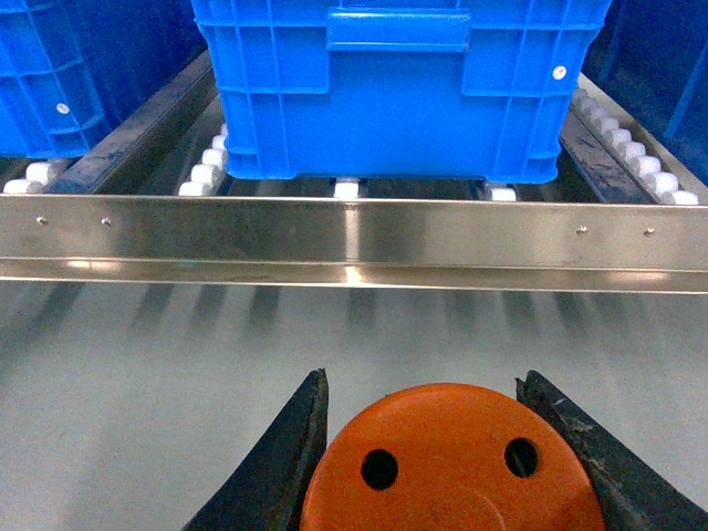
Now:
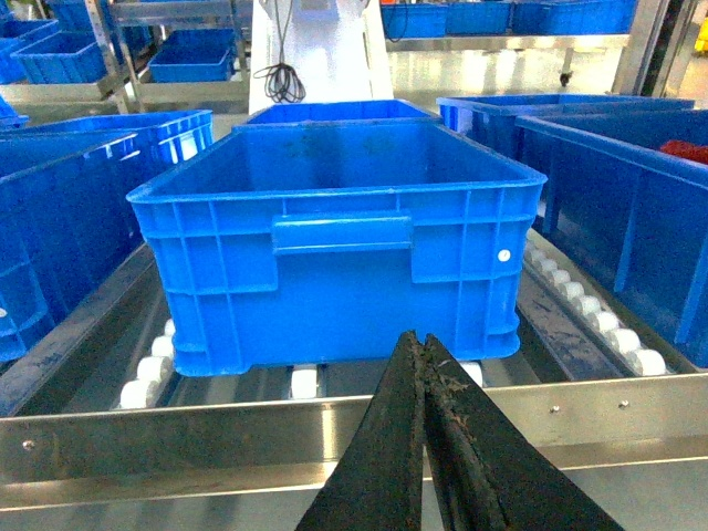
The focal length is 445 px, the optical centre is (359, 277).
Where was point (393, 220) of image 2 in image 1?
[451, 19]
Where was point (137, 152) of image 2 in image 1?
out of view
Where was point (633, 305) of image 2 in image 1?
[680, 152]
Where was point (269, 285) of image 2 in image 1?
[320, 88]
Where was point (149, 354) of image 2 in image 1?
[200, 163]
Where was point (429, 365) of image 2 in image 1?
on the gripper
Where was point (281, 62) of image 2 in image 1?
out of view
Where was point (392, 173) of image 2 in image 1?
out of view
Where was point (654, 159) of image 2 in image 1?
out of view
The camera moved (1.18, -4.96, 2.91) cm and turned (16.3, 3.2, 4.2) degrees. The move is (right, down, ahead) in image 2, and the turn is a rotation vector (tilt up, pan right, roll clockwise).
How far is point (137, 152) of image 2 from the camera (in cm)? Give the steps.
In image 1: out of view, so can't triangulate
Estimated depth ≈ 73.8 cm
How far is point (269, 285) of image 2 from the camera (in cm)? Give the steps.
In image 1: (320, 88)
Lens distortion: small
Corrected for the turn = (320, 88) rotated by (-16.3, -3.2, -4.2) degrees = (290, 228)
Parallax in y = 228 - 285 = -57 px
Pixels from centre = 228 - 277 = -49 px
Depth = (focal length * move down - pixels from centre * move ahead) / parallax = (445 * (-4.96) - (-49) * 2.91) / (-57) = (-2207.2 - (-142.59)) / (-57) = -2064.61 / (-57) = 36.2 cm
